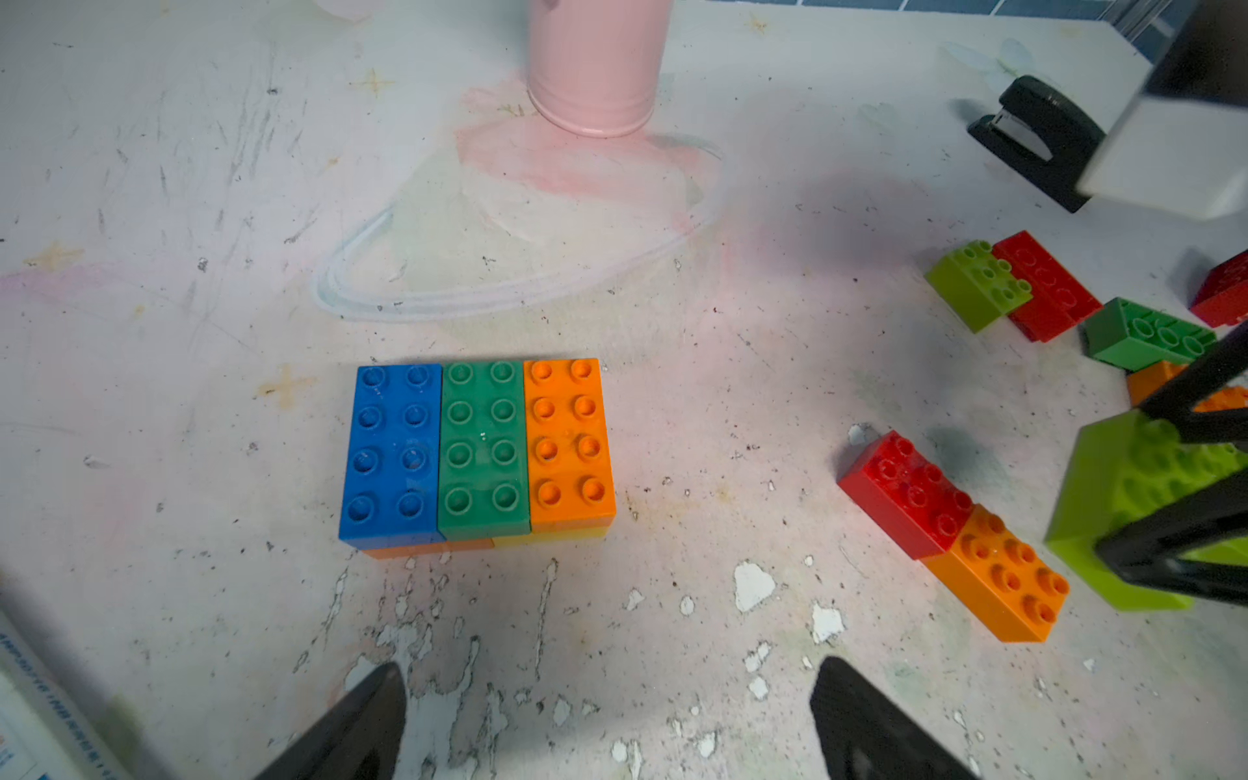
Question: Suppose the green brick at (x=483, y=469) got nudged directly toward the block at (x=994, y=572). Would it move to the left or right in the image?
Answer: Right

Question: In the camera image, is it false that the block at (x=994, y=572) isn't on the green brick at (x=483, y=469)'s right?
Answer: Yes

